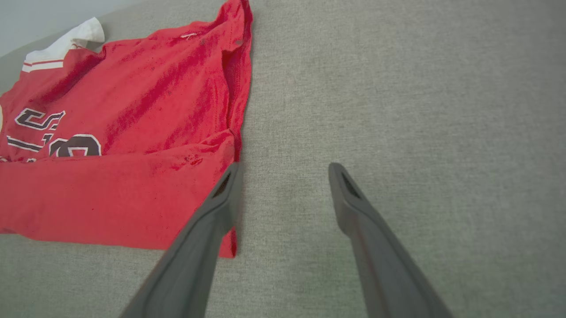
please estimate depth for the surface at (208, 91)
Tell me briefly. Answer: Close to 0.191 m.
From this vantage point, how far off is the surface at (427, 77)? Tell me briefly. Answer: Depth: 0.168 m.
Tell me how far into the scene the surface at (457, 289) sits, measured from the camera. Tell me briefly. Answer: Estimated at 0.124 m.
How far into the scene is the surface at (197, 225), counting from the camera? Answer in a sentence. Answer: The depth is 0.070 m.
